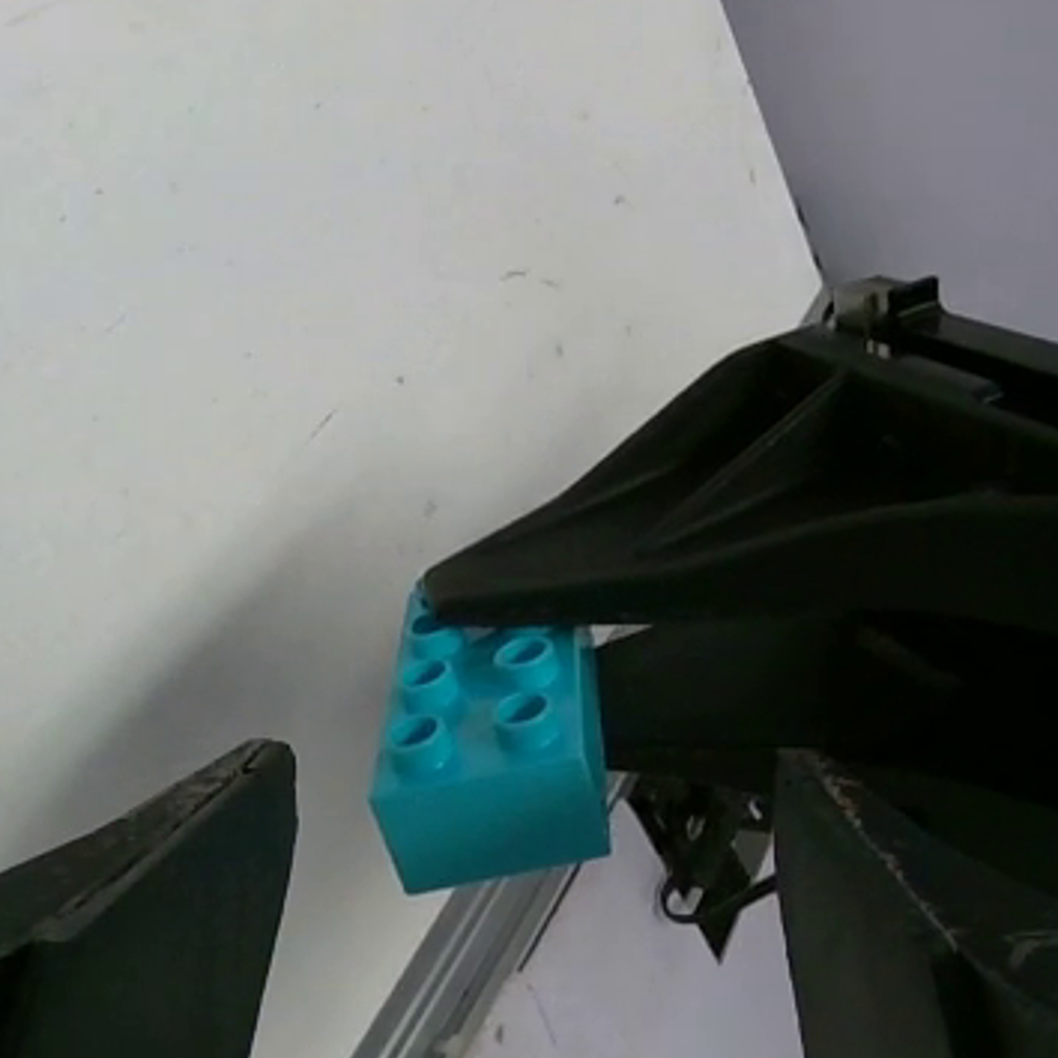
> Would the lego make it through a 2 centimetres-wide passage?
no
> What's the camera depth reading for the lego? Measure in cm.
16.7
